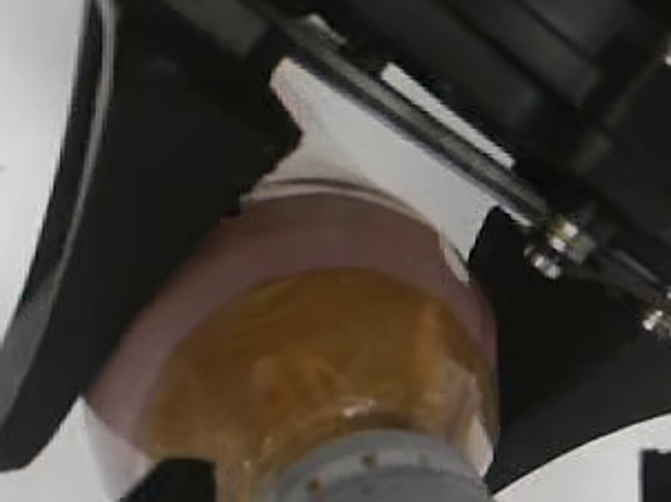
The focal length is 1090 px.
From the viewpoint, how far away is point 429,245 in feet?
0.534

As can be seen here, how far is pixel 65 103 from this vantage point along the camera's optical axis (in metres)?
0.307

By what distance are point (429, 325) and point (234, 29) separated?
0.046m

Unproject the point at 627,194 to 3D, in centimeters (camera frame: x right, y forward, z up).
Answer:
(3.6, 13.1, 0.7)

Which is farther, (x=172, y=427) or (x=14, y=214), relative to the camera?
(x=14, y=214)

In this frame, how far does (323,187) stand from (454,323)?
2.9 cm

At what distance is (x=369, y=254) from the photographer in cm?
15.2

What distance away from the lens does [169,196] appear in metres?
0.138

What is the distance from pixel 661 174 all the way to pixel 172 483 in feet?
0.223

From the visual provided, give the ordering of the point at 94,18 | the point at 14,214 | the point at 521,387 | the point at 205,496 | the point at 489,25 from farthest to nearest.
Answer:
the point at 14,214 → the point at 521,387 → the point at 94,18 → the point at 489,25 → the point at 205,496

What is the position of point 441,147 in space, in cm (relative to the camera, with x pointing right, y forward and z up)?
(1.6, 16.6, 1.6)

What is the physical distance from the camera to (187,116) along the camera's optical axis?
0.429 feet

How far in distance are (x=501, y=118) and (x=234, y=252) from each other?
41 millimetres

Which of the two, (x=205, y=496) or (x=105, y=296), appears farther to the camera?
(x=105, y=296)

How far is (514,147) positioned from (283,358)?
0.041m

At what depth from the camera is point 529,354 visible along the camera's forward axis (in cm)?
18.5

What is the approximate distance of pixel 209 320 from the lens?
0.146 m

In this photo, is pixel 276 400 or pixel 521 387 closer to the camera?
pixel 276 400

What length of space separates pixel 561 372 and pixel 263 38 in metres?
0.074

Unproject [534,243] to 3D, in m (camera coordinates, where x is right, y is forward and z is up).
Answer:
(0.027, 0.147, 0.001)

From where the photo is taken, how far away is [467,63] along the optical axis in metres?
0.135

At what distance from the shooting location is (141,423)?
14.8 centimetres

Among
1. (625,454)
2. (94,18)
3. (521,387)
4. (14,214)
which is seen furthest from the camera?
(625,454)
